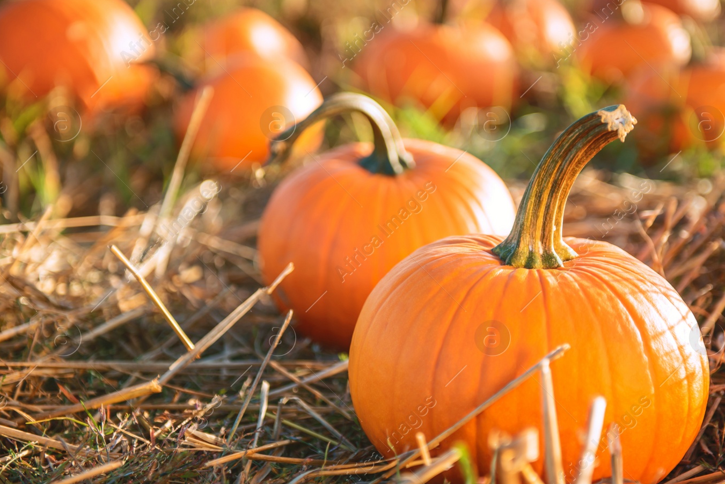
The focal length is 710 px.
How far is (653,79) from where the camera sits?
163 inches

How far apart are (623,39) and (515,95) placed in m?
0.87

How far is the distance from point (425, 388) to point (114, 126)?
365 centimetres

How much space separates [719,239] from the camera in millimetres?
2599

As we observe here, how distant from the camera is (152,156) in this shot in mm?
4364

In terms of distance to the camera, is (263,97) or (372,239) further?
(263,97)

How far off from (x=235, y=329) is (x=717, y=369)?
5.77 ft

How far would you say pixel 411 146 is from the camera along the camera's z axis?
2.89m

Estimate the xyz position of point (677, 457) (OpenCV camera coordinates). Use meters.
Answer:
(0.80, 0.55, 1.77)

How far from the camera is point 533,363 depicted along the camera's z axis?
162 centimetres

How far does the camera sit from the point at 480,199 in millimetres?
2546

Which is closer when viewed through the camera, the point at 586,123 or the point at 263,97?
the point at 586,123

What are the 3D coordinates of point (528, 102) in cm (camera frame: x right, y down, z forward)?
(122, -103, 517)

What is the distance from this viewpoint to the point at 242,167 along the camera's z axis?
4.26 metres

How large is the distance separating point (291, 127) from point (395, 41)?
2.73 metres

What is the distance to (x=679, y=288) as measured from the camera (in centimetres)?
241

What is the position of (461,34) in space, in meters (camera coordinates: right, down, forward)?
(0.69, -1.44, 4.88)

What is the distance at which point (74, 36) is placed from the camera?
4.56 meters

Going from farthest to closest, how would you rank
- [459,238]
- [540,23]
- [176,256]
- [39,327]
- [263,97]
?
[540,23] → [263,97] → [176,256] → [39,327] → [459,238]

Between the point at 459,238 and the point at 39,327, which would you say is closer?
the point at 459,238

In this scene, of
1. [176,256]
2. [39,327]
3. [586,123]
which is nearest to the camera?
[586,123]

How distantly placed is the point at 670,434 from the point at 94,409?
1.65m

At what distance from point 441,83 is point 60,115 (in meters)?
2.44
